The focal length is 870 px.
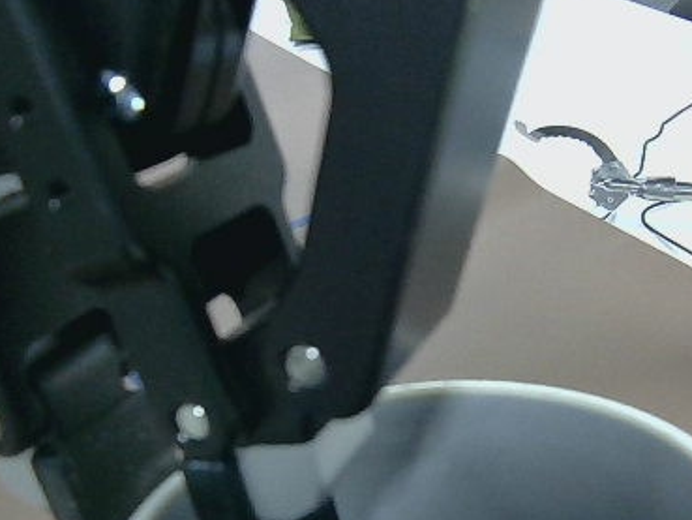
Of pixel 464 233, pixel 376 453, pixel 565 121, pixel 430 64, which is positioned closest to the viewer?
pixel 430 64

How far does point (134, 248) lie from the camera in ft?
0.381

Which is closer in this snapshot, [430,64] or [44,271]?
[430,64]

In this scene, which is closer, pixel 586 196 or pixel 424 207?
pixel 424 207

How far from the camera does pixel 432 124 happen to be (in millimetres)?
94

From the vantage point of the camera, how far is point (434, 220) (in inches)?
4.00

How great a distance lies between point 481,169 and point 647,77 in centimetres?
118.4

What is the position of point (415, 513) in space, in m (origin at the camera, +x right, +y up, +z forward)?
(0.014, -0.052, 0.175)

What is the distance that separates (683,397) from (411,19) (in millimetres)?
534

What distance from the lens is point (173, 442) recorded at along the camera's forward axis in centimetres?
12.9

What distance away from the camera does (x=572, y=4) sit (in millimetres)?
1430

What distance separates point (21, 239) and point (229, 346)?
35 millimetres

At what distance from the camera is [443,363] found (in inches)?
23.67

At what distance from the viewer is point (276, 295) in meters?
0.115

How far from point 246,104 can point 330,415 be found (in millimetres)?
48

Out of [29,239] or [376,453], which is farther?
[376,453]

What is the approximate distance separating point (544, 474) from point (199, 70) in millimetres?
99

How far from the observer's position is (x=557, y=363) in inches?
23.49

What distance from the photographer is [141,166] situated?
0.395 feet

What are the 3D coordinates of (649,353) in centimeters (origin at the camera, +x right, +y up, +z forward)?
(21.4, -6.6, 59.9)

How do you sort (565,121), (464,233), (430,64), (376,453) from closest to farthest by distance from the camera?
(430,64)
(464,233)
(376,453)
(565,121)

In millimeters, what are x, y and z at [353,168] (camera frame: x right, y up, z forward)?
(1, 10, 99)

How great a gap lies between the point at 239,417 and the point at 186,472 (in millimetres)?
16
